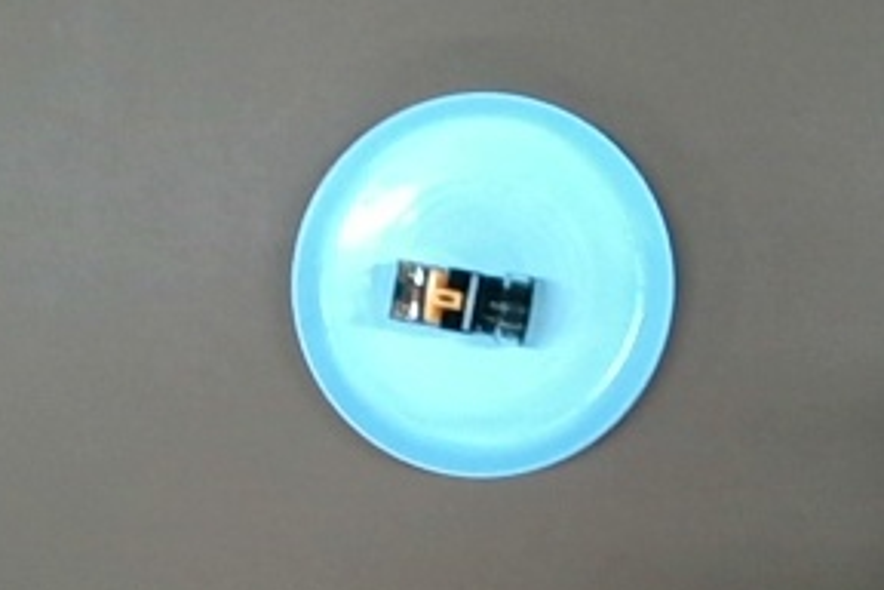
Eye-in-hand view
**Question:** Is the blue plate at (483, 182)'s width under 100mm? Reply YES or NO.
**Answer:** NO.

